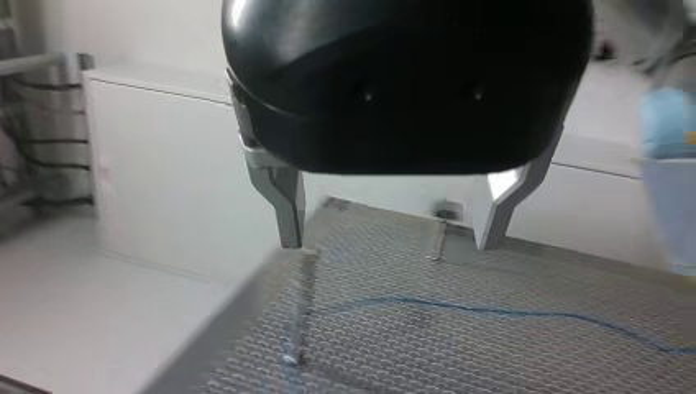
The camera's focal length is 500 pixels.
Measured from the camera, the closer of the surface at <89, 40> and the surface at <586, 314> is the surface at <586, 314>.
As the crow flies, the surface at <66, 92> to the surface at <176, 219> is 70 cm.
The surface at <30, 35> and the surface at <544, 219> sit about 196 cm from each other.
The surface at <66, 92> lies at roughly 193 cm from the camera.
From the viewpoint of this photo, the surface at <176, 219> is 178 cm away.
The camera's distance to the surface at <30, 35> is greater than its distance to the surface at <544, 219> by 51 cm.
